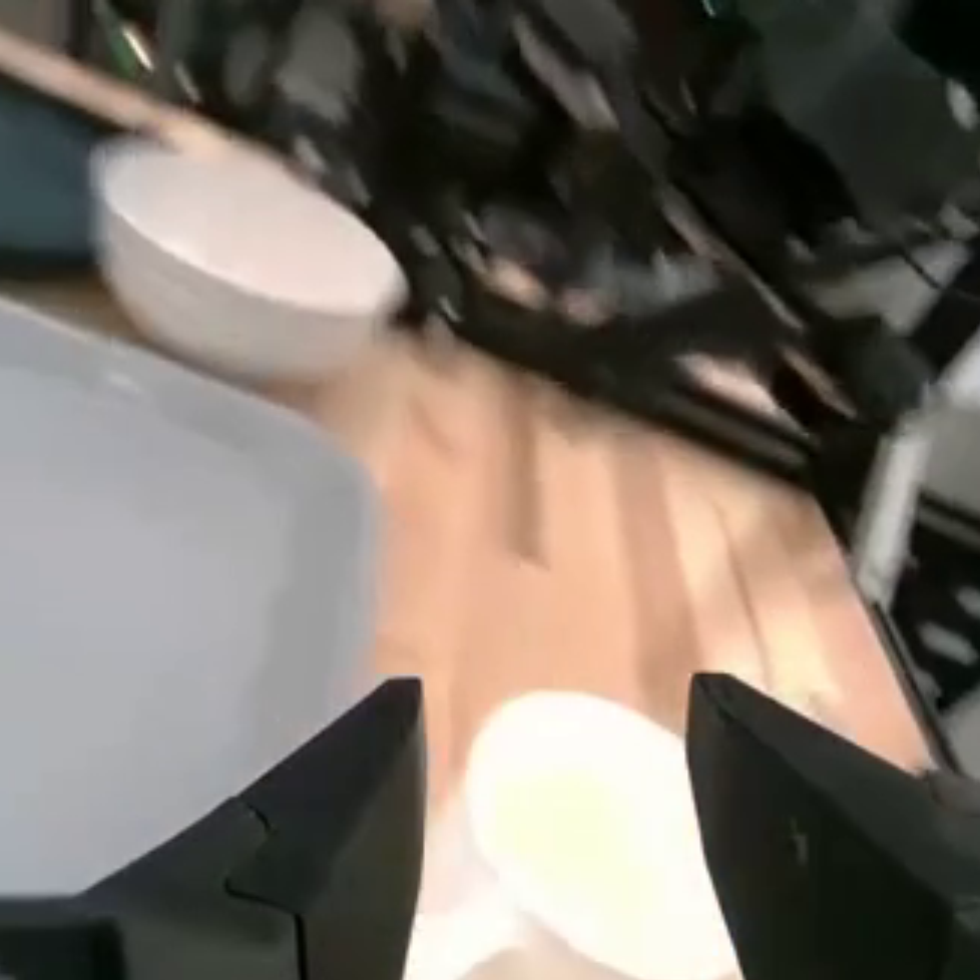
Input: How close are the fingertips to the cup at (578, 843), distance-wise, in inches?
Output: 5.9 inches.
